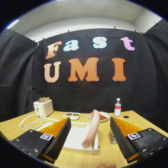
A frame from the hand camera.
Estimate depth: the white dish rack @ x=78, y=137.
It's roughly 31.7 centimetres from the lens.
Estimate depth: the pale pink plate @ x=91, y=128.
It's roughly 19.8 centimetres from the lens.
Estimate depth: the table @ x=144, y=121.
It's roughly 37.8 centimetres from the lens.
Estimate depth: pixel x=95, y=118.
It's roughly 23.3 centimetres from the lens.
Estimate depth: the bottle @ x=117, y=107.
It's roughly 57.3 centimetres from the lens.
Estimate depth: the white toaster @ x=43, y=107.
It's roughly 57.5 centimetres from the lens.
